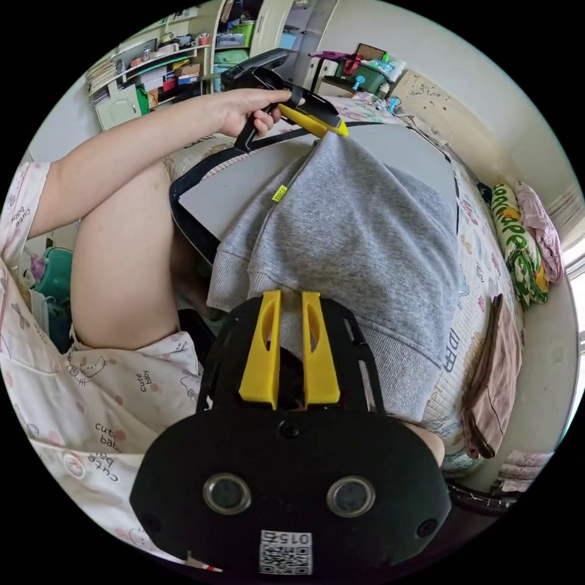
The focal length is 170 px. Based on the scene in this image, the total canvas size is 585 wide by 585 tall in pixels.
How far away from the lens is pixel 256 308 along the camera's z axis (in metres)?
0.100

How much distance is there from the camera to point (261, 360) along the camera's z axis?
7.2 cm

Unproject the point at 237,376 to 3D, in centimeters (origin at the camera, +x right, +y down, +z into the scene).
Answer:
(-2.2, 3.3, 6.6)

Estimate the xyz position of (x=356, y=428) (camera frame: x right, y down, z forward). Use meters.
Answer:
(0.021, 0.042, 0.043)

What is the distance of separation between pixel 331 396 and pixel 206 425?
46 millimetres

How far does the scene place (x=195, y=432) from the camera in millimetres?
41

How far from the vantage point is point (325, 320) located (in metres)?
0.092

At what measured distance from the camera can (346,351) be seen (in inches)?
2.97

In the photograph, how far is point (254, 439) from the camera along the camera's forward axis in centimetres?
4.1

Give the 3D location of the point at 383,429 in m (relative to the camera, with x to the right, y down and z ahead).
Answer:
(0.030, 0.043, 0.041)

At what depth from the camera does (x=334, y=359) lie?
0.072 meters

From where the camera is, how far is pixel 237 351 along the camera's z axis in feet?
0.248

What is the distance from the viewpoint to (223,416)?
1.85 inches
